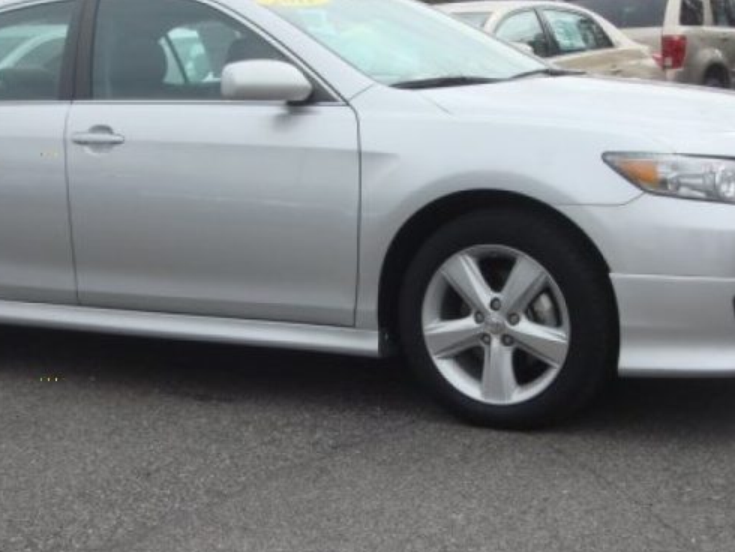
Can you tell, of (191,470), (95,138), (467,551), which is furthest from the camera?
(95,138)

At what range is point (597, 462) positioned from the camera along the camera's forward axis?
13.8 feet

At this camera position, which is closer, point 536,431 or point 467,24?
point 536,431

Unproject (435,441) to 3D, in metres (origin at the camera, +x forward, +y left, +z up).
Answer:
(4.49, -0.23, -0.56)

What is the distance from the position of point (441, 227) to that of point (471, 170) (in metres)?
0.26

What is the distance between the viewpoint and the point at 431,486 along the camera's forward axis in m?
4.06

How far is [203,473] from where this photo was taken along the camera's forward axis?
4.27 m

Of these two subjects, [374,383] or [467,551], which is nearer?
[467,551]

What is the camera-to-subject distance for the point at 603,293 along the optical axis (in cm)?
433

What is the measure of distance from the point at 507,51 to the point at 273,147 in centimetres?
139

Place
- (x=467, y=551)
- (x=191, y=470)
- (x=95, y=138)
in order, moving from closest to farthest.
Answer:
(x=467, y=551) → (x=191, y=470) → (x=95, y=138)

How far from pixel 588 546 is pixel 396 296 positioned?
4.72 ft

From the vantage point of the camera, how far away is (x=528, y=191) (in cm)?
437

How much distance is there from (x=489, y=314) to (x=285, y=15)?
144 cm

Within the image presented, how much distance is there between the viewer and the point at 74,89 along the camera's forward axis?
5.31 meters

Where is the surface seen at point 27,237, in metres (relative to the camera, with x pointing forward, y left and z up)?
(5.37, 1.38, 0.16)

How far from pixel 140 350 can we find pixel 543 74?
2178mm

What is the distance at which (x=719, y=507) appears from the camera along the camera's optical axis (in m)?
3.80

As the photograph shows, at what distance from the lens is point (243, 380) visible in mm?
5425

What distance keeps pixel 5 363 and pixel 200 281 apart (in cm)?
141

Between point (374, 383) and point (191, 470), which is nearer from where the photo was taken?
point (191, 470)

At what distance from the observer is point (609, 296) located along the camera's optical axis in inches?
171

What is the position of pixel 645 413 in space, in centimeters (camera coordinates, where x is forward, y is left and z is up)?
(471, -98, -48)
